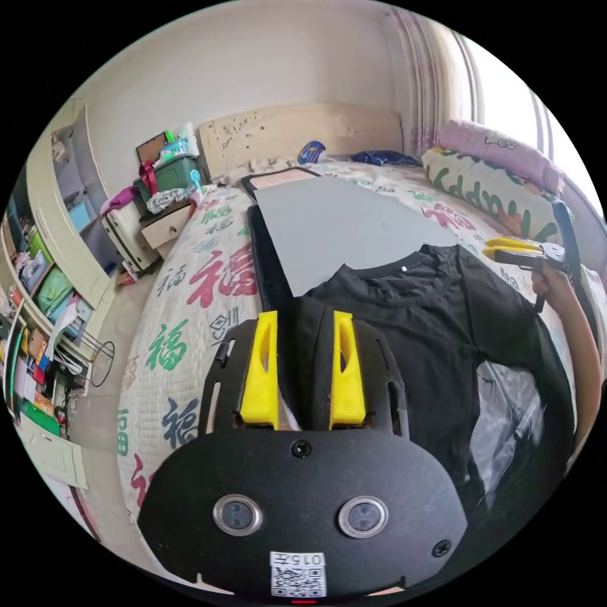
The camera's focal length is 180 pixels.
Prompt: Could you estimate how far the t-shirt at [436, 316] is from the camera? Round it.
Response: 37 centimeters

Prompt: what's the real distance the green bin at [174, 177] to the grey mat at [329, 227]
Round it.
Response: 254 centimeters

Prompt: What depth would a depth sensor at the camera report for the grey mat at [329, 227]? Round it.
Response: 71 centimeters

